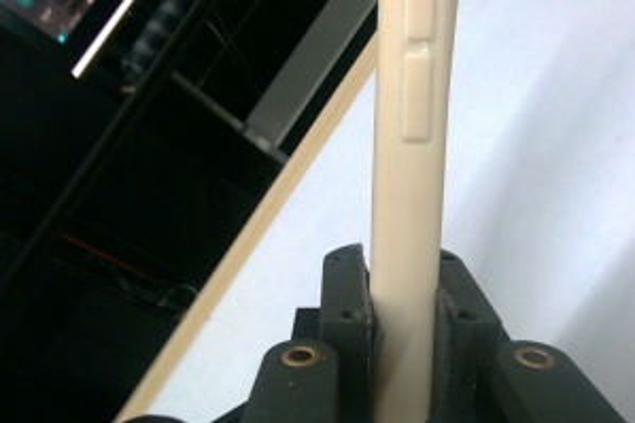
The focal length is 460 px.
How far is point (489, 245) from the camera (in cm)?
22.2
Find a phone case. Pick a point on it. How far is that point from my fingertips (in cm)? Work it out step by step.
Where the fingertips would meet: at (387, 286), depth ≈ 11.4 cm
Phone case: at (410, 192), depth ≈ 8.4 cm
Forward = object depth − fingertip depth = 8.4 − 11.4 = -3.0 cm
Right of the fingertips ≈ 0.2 cm
Down from the fingertips ≈ -1.9 cm
Distance = √(forward² + right² + down²) = √((-3.0)² + 0.2² + (-1.9)²) = 3.6 cm
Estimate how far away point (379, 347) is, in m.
0.088
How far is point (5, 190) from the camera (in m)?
1.190
